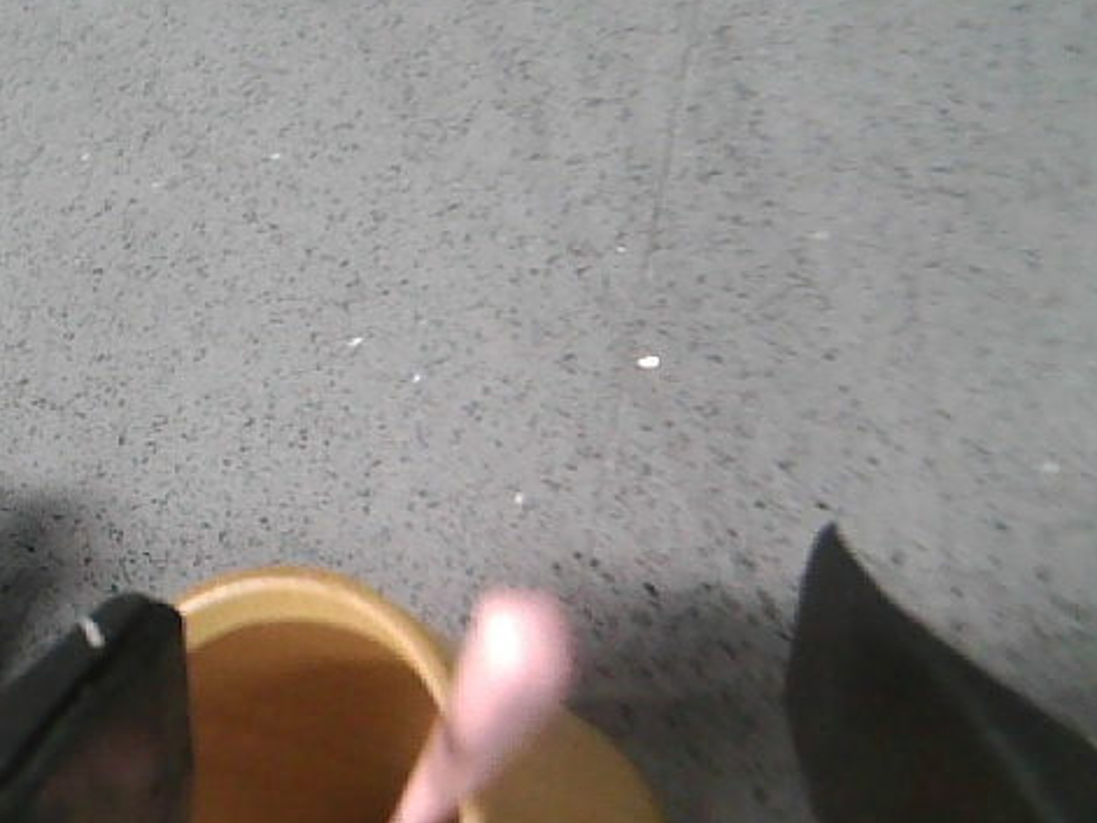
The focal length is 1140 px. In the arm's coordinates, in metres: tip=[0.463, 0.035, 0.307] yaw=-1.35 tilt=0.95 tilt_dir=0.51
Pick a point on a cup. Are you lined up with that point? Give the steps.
Cup: at (317, 684)
Spot straight below the gripper: (487, 668)
Offset right in the image ≈ -0.075 m
Offset up in the image ≈ 0.029 m
Image right, in the arm's axes = (cos(yaw), sin(yaw)) = (cos(-1.35), sin(-1.35)) = (0.219, -0.976)
Image up, in the arm's axes = (-sin(yaw), cos(yaw)) = (0.976, 0.219)
Move = offset right × image right + offset up × image up = -0.075 × (0.219, -0.976) + 0.029 × (0.976, 0.219) = (0.012, 0.080) m
Goal = tip + move = (0.463, 0.035) + (0.012, 0.080) = (0.475, 0.115) m
Distance to move = √(0.012² + 0.080²) = 0.081 m
Lined up (within 0.02 m)? 0.081 ≥ 0.02, so no
